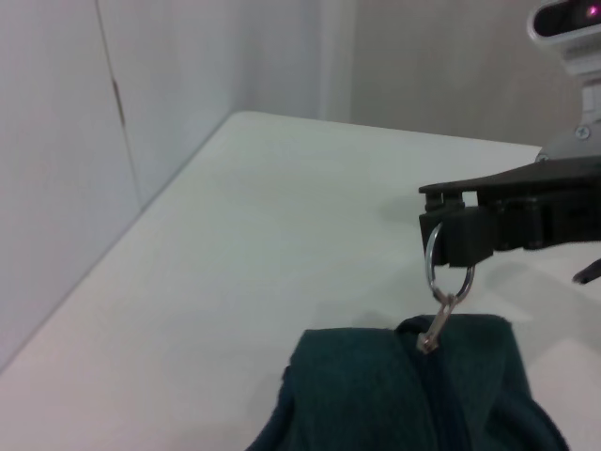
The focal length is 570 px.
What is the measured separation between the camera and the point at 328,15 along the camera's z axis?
1131 millimetres

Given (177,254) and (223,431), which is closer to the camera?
(223,431)

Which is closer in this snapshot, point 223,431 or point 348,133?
point 223,431

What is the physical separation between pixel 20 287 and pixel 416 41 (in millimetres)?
1155

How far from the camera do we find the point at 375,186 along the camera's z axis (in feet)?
2.108

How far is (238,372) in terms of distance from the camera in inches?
17.10

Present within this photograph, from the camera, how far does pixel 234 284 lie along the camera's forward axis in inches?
20.18

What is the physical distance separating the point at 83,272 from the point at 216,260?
0.119 meters

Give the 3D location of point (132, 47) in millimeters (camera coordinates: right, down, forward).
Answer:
(-147, -164, 524)

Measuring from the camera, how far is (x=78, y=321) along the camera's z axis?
18.82 inches

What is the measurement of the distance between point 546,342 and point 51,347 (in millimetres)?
391

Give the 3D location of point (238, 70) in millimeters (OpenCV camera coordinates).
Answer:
(-76, -211, 769)

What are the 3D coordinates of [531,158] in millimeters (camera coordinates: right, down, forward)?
(280, -83, 684)

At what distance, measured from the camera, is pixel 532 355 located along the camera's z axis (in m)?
0.447

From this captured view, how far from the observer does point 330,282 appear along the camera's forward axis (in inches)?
20.23

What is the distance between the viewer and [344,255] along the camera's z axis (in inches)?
21.43

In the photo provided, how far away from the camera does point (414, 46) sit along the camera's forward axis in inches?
53.99

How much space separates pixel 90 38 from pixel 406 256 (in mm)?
334

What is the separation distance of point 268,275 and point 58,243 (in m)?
0.179

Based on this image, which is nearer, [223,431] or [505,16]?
[223,431]

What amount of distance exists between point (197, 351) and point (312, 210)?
0.214 metres

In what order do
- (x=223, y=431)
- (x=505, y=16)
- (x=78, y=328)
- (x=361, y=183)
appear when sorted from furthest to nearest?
(x=505, y=16), (x=361, y=183), (x=78, y=328), (x=223, y=431)

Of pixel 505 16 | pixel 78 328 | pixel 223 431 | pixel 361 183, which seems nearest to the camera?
pixel 223 431
